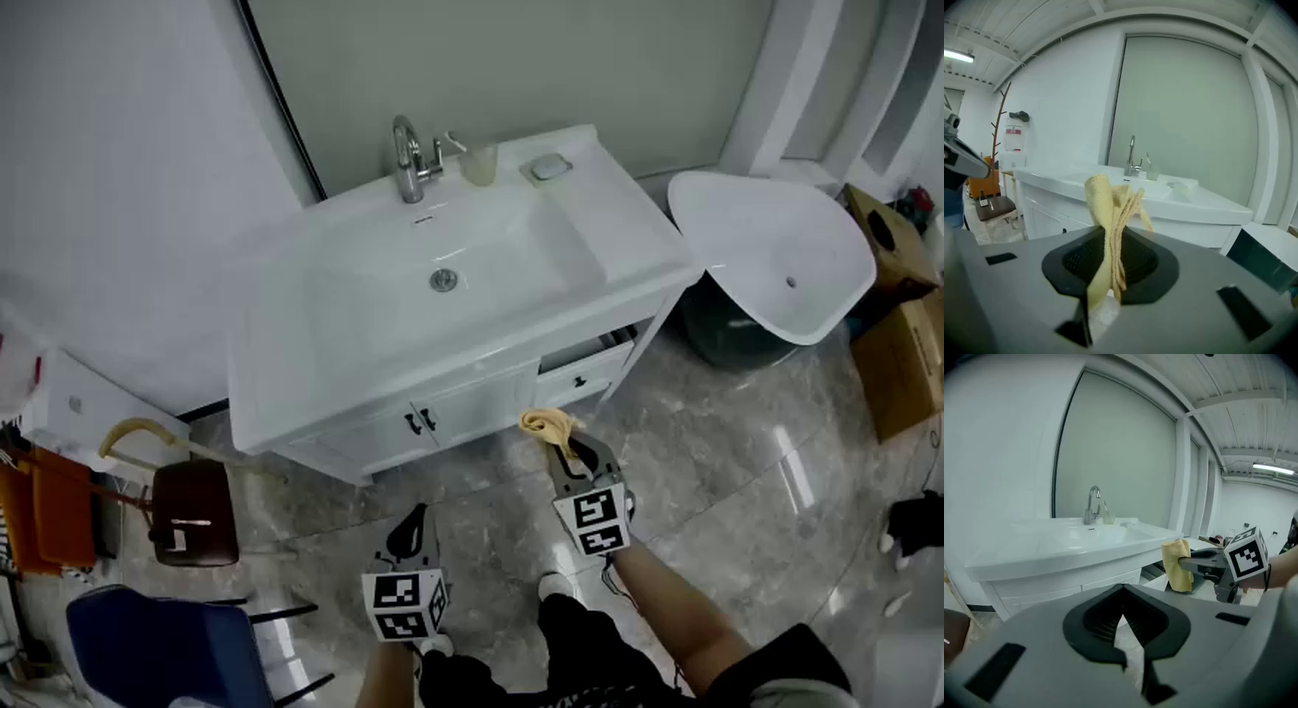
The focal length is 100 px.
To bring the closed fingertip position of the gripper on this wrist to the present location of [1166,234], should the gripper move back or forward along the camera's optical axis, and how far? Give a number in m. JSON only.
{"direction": "forward", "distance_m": 0.189}

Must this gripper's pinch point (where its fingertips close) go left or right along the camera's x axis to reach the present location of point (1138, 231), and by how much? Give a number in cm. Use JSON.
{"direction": "right", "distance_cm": 2.8}

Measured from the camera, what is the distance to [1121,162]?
0.94 m

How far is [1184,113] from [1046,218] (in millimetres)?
1246

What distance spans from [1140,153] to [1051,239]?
899 mm

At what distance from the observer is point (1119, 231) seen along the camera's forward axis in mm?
96

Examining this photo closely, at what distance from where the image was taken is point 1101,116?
77.8 centimetres

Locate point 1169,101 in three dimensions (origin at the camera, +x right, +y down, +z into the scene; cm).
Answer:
(45.1, -68.6, 77.9)

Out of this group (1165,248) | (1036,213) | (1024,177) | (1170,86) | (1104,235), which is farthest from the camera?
(1170,86)

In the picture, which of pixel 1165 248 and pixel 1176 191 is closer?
pixel 1165 248

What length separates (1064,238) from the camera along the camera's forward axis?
66mm

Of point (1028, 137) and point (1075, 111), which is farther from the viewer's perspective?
point (1028, 137)

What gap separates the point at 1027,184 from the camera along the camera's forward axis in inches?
15.91

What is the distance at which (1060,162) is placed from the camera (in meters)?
0.91

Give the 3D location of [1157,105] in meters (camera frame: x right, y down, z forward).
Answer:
(0.335, -0.646, 0.810)

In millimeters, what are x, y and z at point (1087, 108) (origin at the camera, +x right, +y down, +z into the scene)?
(-292, -605, 796)

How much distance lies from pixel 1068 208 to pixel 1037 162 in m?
1.02

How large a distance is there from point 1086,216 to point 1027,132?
146.3cm

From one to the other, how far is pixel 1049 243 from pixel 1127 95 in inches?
45.62

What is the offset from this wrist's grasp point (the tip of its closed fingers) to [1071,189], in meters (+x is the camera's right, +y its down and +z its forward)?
(-0.147, -0.010, 0.208)

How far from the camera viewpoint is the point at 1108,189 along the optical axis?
0.11 m

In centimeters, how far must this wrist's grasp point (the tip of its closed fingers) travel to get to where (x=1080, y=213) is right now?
29.3

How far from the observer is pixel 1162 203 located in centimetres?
27.2

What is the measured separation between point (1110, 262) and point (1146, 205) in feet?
0.67

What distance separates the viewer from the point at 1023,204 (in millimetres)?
434

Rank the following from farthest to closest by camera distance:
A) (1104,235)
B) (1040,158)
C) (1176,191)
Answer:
(1040,158) → (1176,191) → (1104,235)

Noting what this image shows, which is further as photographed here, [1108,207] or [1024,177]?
[1024,177]
